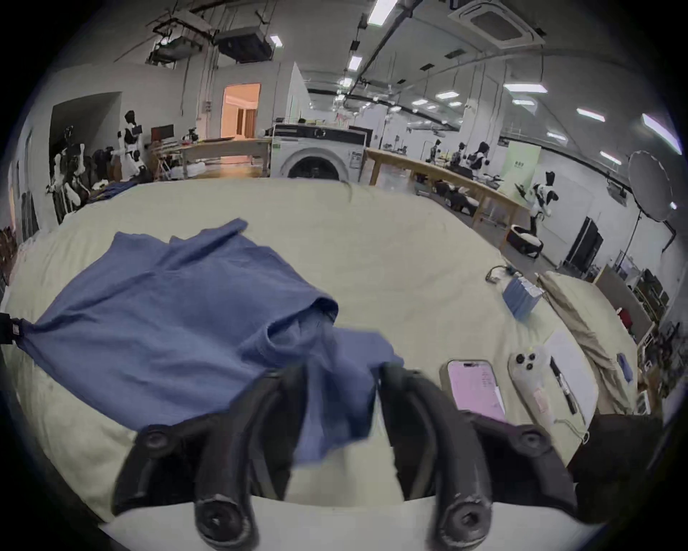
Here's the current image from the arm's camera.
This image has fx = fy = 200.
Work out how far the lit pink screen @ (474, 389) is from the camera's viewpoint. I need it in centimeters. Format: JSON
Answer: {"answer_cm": 18.2}
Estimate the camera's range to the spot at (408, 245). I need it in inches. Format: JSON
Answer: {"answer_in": 17.7}
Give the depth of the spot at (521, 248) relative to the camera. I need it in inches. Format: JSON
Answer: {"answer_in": 98.4}
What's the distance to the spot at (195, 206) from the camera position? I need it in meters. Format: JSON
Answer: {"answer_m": 0.467}
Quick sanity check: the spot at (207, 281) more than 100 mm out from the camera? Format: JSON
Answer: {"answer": true}
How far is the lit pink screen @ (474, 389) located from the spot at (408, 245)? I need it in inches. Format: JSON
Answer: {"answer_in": 13.2}
